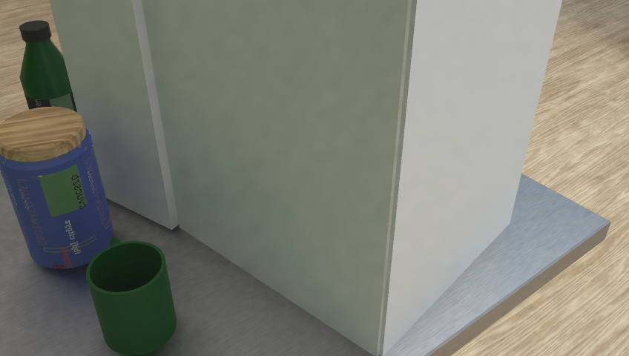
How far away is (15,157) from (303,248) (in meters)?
0.267

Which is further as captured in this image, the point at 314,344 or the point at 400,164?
the point at 314,344

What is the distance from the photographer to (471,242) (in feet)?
2.016

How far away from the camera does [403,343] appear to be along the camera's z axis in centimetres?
55.8

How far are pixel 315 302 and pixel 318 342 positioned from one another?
36 mm

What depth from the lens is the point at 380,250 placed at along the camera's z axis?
1.565 ft

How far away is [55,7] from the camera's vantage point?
598mm

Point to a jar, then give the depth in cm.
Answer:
[55, 186], 57.2 cm

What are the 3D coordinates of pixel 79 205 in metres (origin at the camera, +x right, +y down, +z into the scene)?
(-0.224, 0.027, 0.598)

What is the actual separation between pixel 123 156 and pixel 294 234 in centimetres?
23.1

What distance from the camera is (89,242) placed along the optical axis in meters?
0.624

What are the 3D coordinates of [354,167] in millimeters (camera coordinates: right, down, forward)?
(29, -8, 454)

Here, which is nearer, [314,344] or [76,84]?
[314,344]

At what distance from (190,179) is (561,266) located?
398 millimetres

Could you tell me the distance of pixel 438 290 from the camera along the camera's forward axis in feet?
1.943

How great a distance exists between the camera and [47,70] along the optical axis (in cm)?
68.4

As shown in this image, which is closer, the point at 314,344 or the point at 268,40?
the point at 268,40

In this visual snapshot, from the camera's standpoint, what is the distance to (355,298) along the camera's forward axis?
1.728ft
